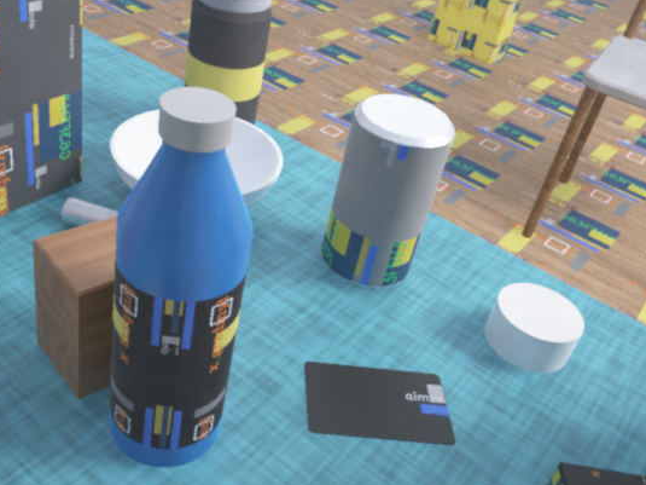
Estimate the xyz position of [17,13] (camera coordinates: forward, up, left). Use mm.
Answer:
(442, 140, 187)

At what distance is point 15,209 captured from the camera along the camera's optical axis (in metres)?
0.517

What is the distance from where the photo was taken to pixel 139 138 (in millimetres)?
583

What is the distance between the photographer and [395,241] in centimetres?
50.0

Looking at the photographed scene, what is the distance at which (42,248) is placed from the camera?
0.375m

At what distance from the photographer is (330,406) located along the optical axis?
16.96 inches

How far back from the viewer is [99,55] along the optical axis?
2.446 feet

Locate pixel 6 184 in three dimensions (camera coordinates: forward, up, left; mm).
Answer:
(500, 40, 219)

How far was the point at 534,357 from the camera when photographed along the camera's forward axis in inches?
19.03

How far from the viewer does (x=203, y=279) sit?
12.06 inches

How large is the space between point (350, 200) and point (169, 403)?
20.0cm

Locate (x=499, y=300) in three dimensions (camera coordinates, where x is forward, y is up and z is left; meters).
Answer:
(0.498, -0.038, -0.116)

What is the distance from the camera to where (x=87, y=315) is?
36.5 centimetres
